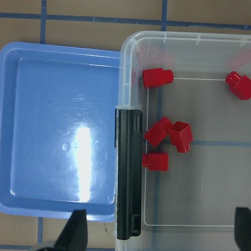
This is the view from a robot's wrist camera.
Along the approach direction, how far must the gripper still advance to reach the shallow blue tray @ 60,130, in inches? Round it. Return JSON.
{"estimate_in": 13}

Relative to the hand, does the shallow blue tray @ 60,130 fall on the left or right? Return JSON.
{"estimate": "left"}

